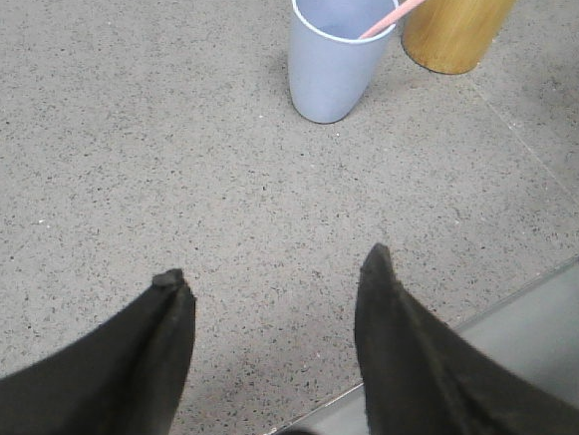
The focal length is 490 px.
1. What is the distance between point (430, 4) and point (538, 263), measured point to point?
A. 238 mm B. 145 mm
A
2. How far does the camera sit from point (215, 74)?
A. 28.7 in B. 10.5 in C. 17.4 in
C
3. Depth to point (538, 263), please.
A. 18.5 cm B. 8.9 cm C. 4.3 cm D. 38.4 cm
D
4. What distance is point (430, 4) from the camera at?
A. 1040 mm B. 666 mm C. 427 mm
C
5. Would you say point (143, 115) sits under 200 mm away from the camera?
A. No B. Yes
A
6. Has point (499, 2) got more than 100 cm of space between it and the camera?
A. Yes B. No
B
